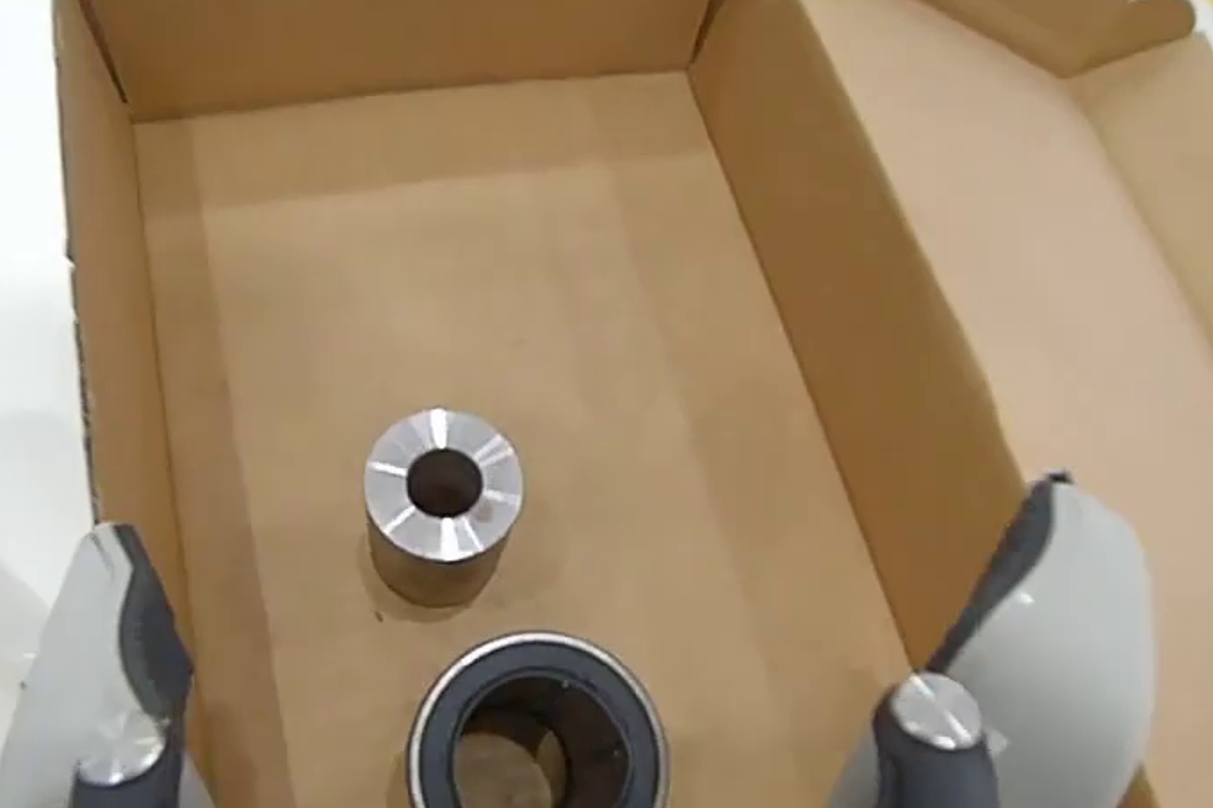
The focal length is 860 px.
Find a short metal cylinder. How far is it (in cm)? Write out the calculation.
Pixel: (439, 474)
Endpoints: (366, 507), (521, 507)
Apparent size = 521 - 366 = 155 px
Real size ~ 3.5 cm
Distance from the camera = focal length * real size / apparent size = 860 * 3.5 / 155 = 19.4 cm
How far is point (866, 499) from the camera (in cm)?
26.2
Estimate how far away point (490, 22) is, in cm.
27.9
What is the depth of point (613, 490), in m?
0.26
